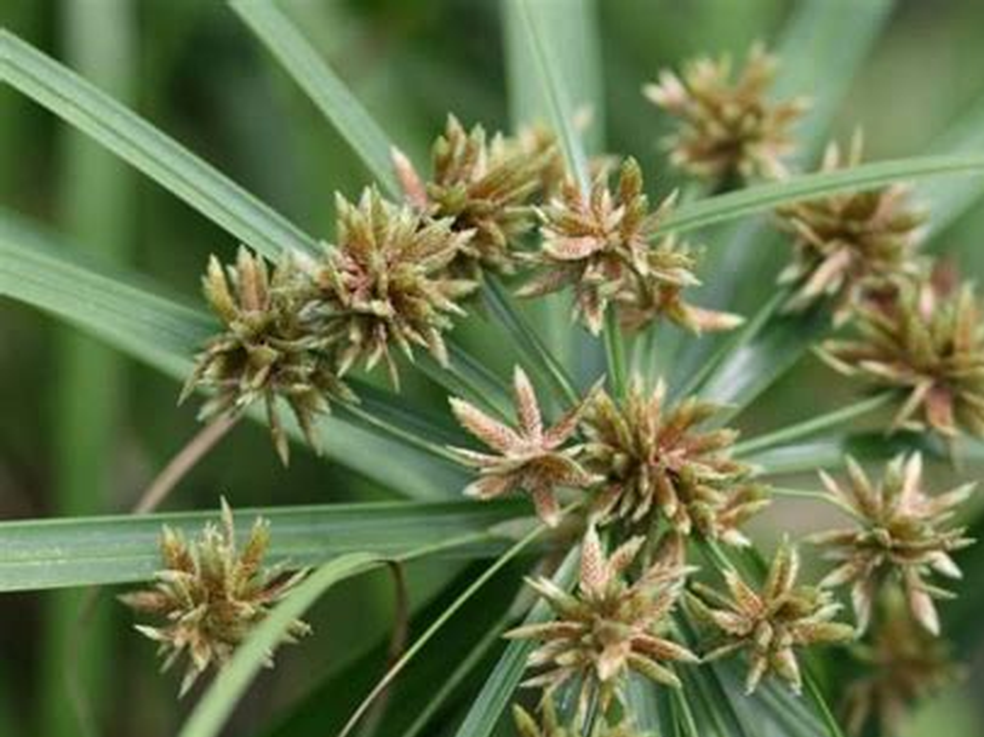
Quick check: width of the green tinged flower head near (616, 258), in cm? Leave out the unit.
1.2
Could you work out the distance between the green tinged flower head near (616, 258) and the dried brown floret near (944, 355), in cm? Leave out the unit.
3.9
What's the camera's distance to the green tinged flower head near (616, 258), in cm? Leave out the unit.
24.6
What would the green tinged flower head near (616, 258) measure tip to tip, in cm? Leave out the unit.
1.7
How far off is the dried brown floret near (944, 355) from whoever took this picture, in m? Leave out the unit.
0.271
